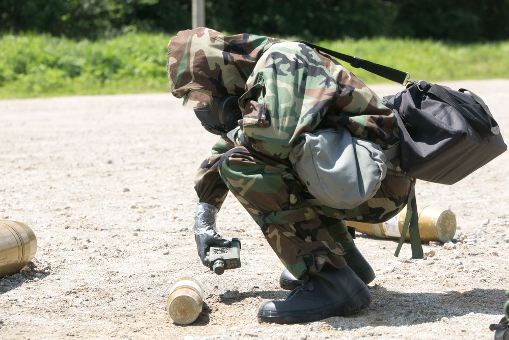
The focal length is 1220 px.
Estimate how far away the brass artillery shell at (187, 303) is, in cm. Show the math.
Edges: (184, 276), (184, 324)
Real size ~ 22.1 cm
Size in pixels = 324 - 276 = 48 px
Distance from the camera = focal length * real size / size in pixels = 1220 * 22.1 / 48 = 561.7 cm
